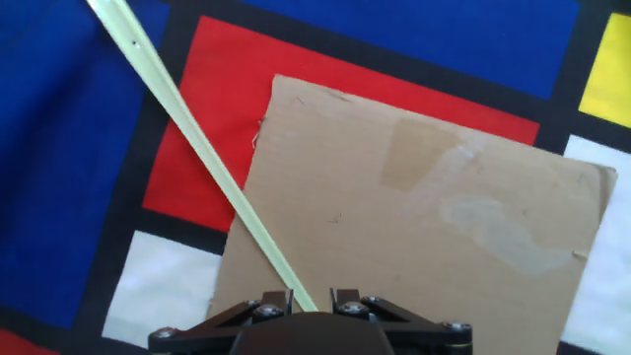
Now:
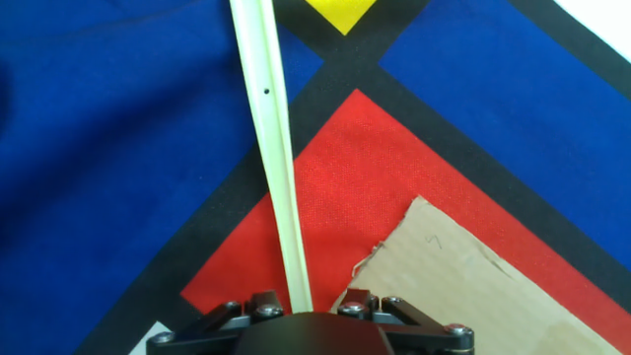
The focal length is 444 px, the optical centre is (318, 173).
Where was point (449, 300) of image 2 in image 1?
[322, 135]
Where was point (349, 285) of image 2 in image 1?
[253, 155]
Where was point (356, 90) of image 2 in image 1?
[202, 16]
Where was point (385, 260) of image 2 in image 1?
[271, 127]
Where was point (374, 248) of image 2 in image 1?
[259, 122]
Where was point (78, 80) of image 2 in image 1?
[3, 89]
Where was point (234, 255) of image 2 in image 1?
[166, 166]
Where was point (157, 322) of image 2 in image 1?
[135, 232]
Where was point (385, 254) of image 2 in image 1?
[269, 123]
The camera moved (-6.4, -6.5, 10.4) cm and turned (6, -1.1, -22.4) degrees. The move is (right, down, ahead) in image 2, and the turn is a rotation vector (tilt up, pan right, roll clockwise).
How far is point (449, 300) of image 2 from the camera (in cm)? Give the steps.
Same point in image 1: (322, 135)
Lens distortion: small
Without the rotation = (322, 135) rotated by (-6, 1.1, 22.4) degrees = (335, 186)
Shift in x = 335 - 449 = -114 px
Pixels from centre = 335 - 318 = 17 px
Depth = (focal length * move right - pixels from centre * move ahead) / shift = (444 * (-6.4) - 17 * 10.4) / (-114) = (-2841.6 - 176.8) / (-114) = -3018.4 / (-114) = 26.5 cm
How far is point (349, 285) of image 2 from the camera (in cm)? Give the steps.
Same point in image 1: (253, 155)
Lens distortion: small
Without the rotation = (253, 155) rotated by (-6, 1.1, 22.4) degrees = (264, 179)
Shift in y = 179 - 285 = -106 px
Pixels from centre = 179 - 173 = 6 px
Depth = (focal length * move down - pixels from centre * move ahead) / shift = (444 * (-6.5) - 6 * 10.4) / (-106) = (-2886 - 62.4) / (-106) = -2948.4 / (-106) = 27.8 cm
